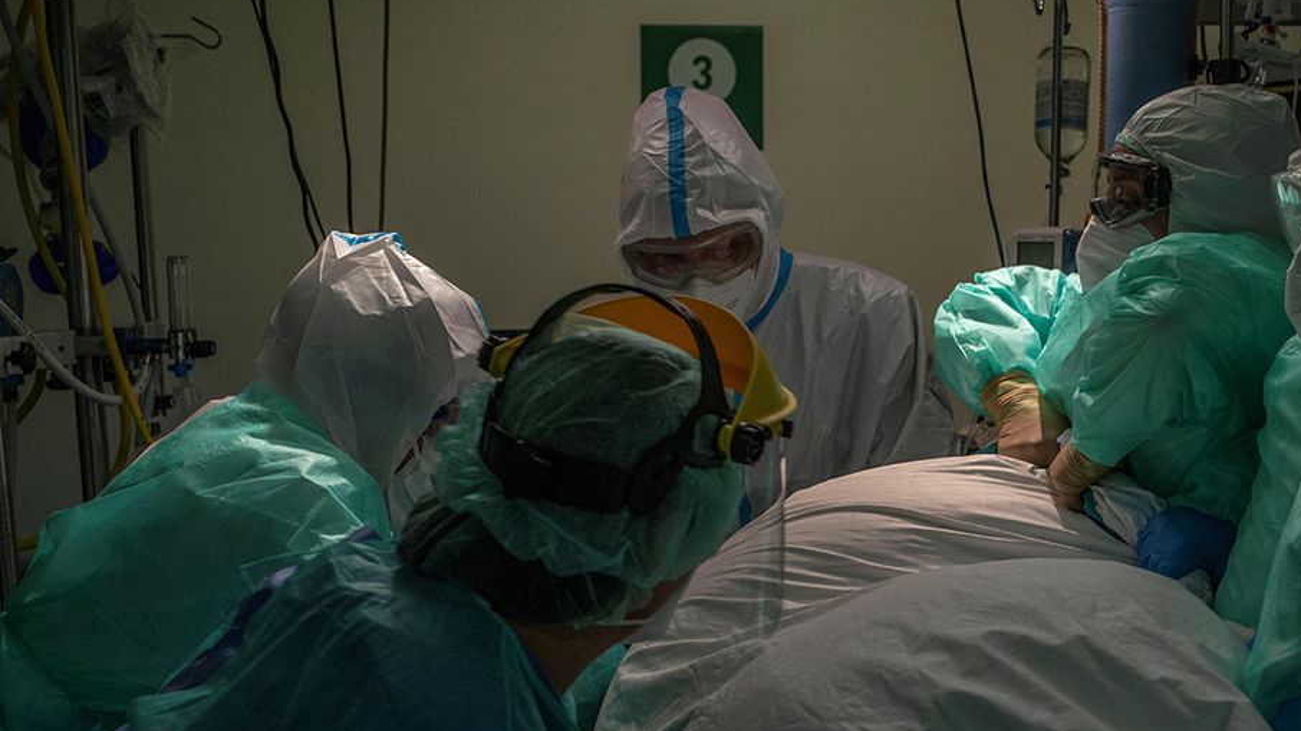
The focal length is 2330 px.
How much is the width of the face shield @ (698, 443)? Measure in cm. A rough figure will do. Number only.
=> 26
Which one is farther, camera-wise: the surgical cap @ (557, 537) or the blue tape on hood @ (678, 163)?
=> blue tape on hood
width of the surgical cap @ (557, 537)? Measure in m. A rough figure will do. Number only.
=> 0.26
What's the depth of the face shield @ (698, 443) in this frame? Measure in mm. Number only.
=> 1951
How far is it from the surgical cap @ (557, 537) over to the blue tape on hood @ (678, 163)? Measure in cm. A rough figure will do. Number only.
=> 172
